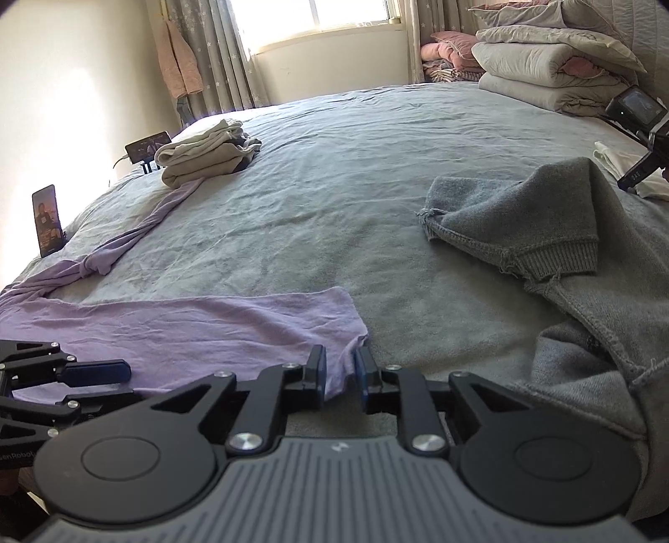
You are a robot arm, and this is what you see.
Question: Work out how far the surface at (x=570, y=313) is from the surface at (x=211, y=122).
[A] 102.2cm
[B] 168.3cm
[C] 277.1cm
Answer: [B]

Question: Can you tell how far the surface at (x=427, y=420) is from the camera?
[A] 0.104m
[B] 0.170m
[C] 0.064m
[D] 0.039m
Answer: [C]

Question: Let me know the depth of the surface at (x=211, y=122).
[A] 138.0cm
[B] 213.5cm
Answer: [A]

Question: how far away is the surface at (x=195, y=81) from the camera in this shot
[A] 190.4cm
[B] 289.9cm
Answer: [A]

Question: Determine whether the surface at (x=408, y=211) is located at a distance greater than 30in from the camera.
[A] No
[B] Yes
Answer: [A]

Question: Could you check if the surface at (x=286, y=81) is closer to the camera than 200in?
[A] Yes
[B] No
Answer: [A]

